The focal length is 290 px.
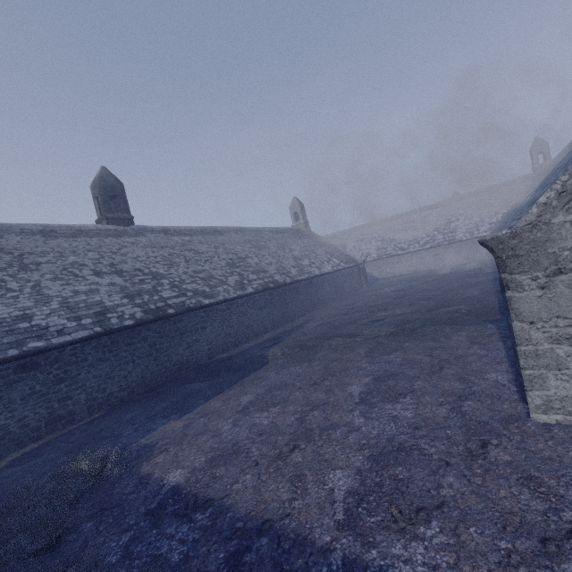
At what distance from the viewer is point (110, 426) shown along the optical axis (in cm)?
908

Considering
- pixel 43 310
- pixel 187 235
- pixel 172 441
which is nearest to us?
pixel 172 441

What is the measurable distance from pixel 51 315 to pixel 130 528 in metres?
9.27

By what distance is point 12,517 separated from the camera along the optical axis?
15.4ft

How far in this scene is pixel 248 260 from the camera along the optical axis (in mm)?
22219

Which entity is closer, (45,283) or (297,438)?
(297,438)

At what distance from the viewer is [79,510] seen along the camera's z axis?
4.96 metres

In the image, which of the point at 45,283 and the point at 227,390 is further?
the point at 45,283

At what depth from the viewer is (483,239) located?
16.2 ft

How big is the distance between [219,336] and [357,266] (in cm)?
2222

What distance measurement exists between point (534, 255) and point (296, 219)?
111ft

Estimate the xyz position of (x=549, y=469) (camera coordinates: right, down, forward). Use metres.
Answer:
(3.64, 2.54, 3.95)

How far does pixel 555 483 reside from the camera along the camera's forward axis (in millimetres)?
3721

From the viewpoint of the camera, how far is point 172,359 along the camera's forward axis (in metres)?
13.4

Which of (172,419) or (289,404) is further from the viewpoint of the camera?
(172,419)

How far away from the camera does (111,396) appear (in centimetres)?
1111

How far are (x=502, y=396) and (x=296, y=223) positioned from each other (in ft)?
108

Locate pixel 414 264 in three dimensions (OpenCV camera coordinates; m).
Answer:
(17.62, -3.01, 39.28)

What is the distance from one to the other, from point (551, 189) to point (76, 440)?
12836 mm

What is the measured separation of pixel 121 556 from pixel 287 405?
178 inches

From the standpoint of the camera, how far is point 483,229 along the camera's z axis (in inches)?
1368

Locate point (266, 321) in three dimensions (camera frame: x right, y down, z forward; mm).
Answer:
(-1286, 2363, 19141)

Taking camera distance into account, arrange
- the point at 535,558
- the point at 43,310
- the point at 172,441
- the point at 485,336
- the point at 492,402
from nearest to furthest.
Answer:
1. the point at 535,558
2. the point at 492,402
3. the point at 172,441
4. the point at 485,336
5. the point at 43,310
